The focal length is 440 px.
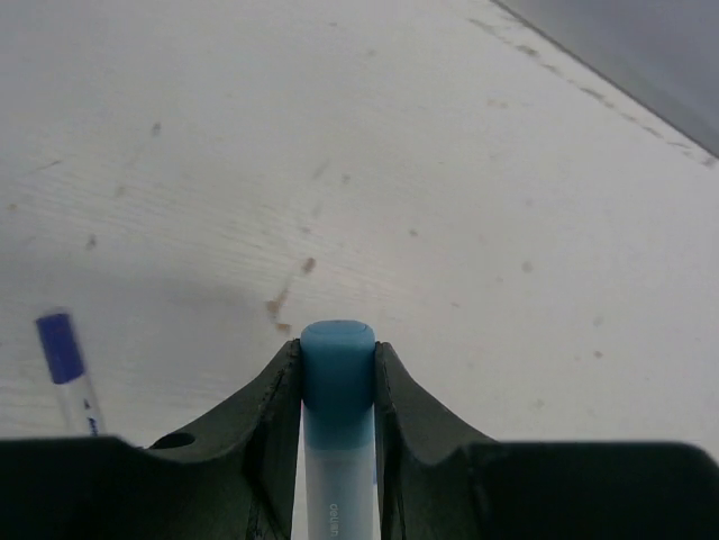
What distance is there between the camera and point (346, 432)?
5.53 inches

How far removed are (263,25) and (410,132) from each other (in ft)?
0.328

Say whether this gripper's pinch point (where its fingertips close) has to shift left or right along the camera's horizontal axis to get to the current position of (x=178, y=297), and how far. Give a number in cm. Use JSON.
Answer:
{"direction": "left", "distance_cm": 8.7}

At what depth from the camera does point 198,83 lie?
0.708 ft

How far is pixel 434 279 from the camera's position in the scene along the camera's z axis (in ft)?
0.921

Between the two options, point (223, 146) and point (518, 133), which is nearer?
point (223, 146)

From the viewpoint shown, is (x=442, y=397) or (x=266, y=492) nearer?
(x=266, y=492)

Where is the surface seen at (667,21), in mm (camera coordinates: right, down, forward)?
(215, -179, 309)

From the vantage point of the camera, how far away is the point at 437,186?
0.909ft

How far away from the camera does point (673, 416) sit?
1.313ft

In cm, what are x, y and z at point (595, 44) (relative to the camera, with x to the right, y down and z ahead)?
(17.3, -17.3, 32.7)

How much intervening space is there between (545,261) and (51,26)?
12.40 inches

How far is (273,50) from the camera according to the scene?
23.0cm

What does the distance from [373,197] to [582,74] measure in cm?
19.8

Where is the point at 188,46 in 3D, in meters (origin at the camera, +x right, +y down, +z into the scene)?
(-0.088, -0.111, 0.213)

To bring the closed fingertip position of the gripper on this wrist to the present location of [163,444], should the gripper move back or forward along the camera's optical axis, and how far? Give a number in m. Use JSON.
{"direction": "back", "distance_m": 0.079}

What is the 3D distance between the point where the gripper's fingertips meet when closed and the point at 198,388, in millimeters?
117

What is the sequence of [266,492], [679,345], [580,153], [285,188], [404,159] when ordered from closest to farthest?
[266,492], [285,188], [404,159], [580,153], [679,345]

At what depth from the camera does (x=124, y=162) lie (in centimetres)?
20.5

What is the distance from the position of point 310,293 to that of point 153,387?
9.3 cm

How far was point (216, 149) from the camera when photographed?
22.1 centimetres

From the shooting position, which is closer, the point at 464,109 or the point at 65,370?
the point at 65,370

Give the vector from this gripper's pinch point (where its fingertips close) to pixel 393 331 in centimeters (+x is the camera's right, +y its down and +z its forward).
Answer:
(2.5, 1.1, 12.3)

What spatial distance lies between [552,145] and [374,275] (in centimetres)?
16.8

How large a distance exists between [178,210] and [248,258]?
1.64 inches

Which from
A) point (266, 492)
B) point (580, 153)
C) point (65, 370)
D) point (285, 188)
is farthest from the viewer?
point (580, 153)

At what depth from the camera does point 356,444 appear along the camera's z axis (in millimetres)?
142
